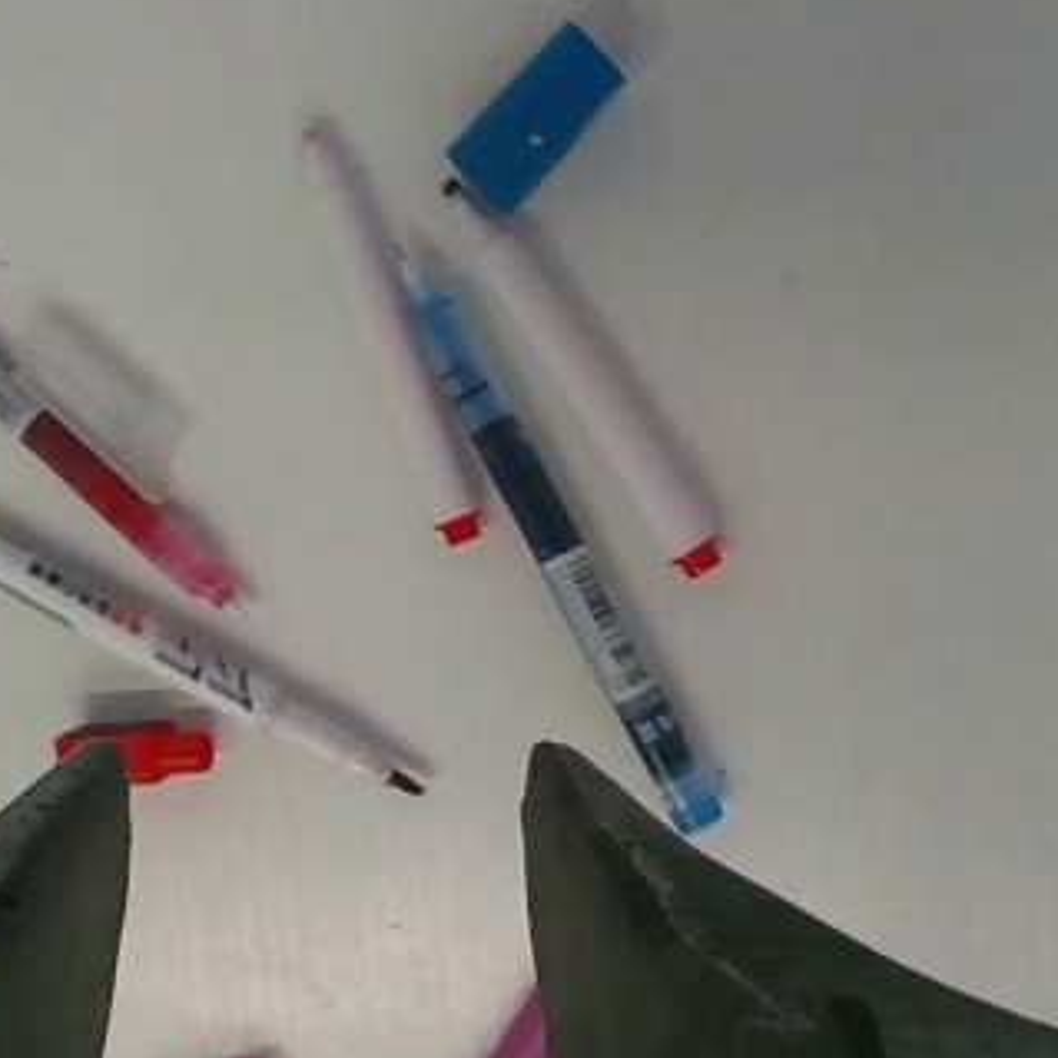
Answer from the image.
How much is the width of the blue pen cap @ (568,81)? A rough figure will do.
15 mm
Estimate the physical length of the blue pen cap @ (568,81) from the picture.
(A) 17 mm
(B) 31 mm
(B)
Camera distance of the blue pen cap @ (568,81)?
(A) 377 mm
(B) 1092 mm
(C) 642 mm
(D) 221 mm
(D)
